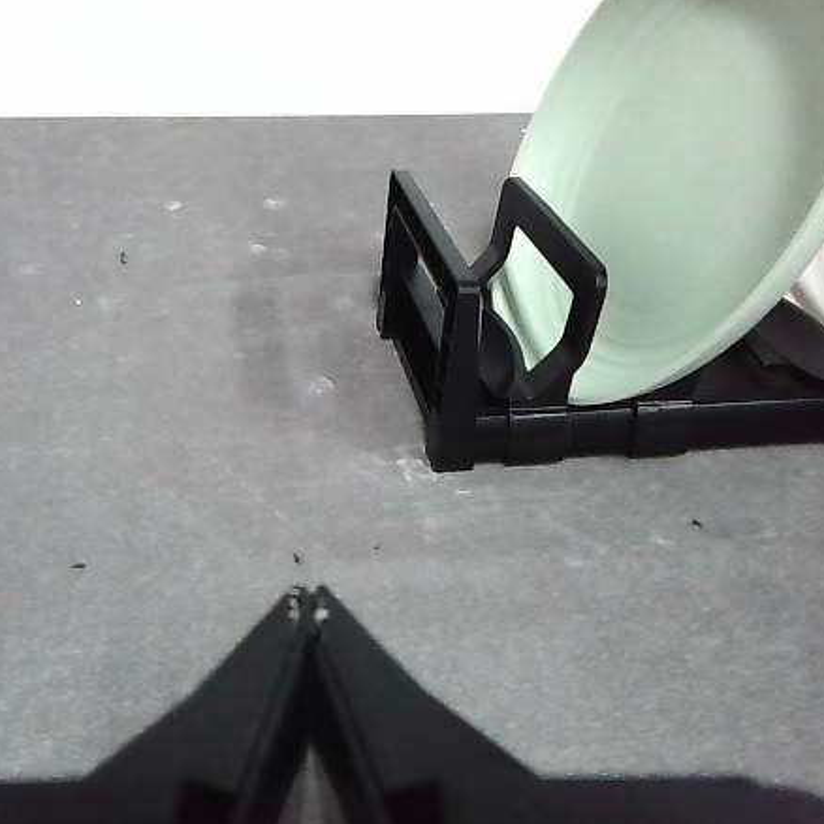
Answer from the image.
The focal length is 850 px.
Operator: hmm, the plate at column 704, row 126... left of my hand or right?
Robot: Right
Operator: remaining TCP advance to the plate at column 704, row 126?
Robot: 24.2 cm
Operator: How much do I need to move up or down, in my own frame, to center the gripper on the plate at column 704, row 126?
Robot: 7.0 cm up
